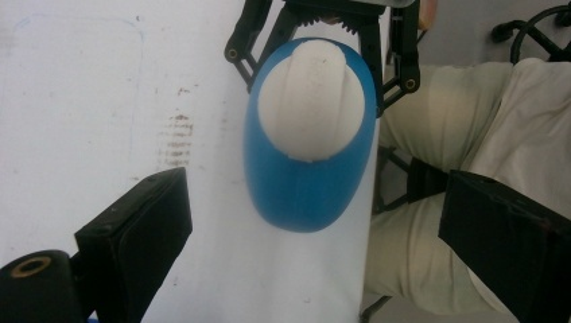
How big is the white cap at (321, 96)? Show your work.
Actual span ≈ 3.4 cm
Endpoints: (271, 141), (351, 70)
Span in the image = √((351 - 271)² + (141 - 70)²) = 107 px
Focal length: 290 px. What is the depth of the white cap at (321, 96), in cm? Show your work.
Distance = focal length · actual span / span in the image = 290 · 3.4 / 107 = 9.2 cm
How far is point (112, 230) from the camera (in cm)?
6.1
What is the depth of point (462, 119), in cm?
44.3
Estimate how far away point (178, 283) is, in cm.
35.4
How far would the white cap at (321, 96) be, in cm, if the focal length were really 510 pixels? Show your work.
Distance = focal length · actual span / span in the image = 510 · 3.4 / 107 = 16.2 cm
